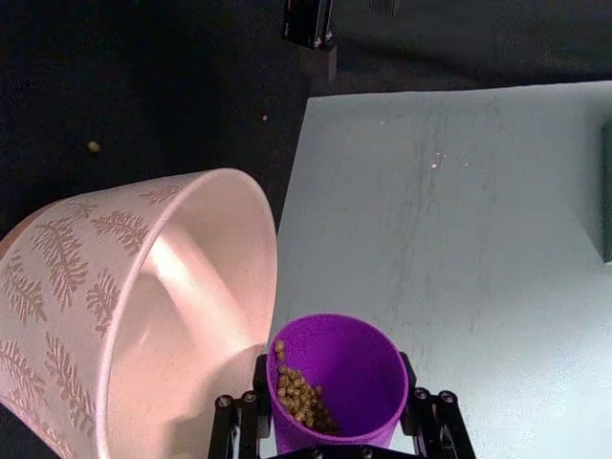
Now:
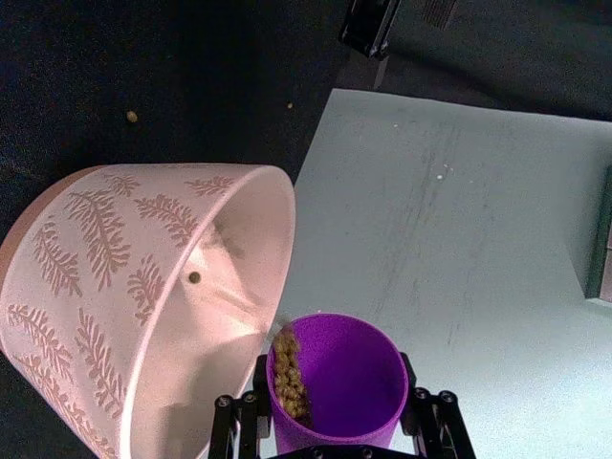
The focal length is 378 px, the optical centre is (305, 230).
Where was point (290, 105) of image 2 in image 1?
[264, 117]
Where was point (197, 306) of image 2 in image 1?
[189, 321]
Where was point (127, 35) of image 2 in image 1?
[75, 69]
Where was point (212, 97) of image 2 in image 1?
[178, 118]
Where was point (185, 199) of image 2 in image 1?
[138, 210]
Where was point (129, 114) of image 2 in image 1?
[90, 144]
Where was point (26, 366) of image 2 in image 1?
[10, 402]
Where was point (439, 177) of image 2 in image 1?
[433, 166]
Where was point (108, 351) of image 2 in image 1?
[74, 368]
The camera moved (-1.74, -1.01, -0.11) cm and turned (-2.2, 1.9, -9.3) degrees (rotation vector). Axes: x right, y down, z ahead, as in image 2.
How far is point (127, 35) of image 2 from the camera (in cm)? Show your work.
In image 1: (75, 69)
Lens distortion: small
With the camera's turn undone = (75, 69) rotated by (2.2, -1.9, 9.3) degrees = (84, 10)
Parallax in x = 84 - 127 = -43 px
Pixels from centre = 84 - 305 = -221 px
Depth = (focal length · move right - pixels from centre · move ahead) / parallax = (378 · (-1.74) - (-221) · (-0.11)) / (-43) = (-657.72 - 24.31) / (-43) = -682.03 / (-43) = 15.9 cm
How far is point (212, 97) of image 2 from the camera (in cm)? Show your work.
In image 1: (178, 118)
Lens distortion: small
With the camera's turn undone = (178, 118) rotated by (2.2, -1.9, 9.3) degrees = (184, 80)
Parallax in x = 184 - 212 = -28 px
Pixels from centre = 184 - 305 = -121 px
Depth = (focal length · move right - pixels from centre · move ahead) / parallax = (378 · (-1.74) - (-121) · (-0.11)) / (-28) = (-657.72 - 13.31) / (-28) = -671.03 / (-28) = 24.0 cm
